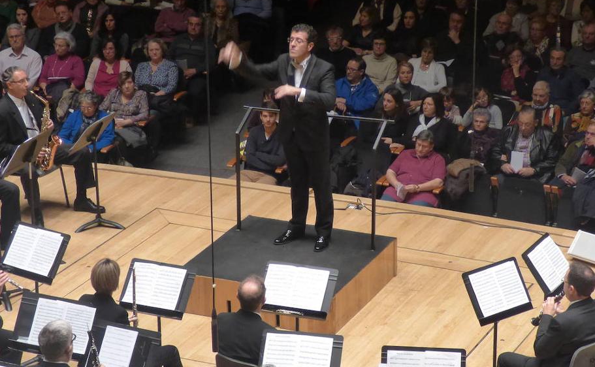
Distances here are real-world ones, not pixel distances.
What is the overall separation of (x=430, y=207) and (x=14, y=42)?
4.87 metres

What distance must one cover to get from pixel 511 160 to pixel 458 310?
2.97m

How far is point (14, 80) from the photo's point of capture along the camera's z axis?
15.1 metres

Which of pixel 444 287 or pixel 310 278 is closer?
pixel 310 278

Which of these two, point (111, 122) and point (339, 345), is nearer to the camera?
point (339, 345)

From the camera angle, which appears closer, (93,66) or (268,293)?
(268,293)

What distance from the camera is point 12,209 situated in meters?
15.0

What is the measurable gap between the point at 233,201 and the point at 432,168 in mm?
1520

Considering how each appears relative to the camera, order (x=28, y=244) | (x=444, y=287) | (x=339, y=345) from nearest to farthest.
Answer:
(x=339, y=345)
(x=28, y=244)
(x=444, y=287)

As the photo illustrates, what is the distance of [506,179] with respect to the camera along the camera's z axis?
15995 mm

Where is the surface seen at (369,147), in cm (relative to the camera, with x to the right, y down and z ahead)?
(55, -27, 1700)

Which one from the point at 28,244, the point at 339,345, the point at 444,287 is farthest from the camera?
the point at 444,287

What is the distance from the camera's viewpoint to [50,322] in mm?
9512

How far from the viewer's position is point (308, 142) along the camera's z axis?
13044mm

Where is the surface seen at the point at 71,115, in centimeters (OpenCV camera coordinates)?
(-177, -53, 1751)

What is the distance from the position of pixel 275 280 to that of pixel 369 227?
4.18 meters

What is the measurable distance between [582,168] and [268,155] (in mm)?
2530

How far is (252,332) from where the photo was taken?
10395mm

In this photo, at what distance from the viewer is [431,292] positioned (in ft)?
45.5

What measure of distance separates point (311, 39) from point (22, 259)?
2161mm

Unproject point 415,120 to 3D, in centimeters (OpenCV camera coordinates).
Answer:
(90, -48, 1687)

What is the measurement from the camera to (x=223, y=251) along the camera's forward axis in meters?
13.8

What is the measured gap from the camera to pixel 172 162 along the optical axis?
18.9m
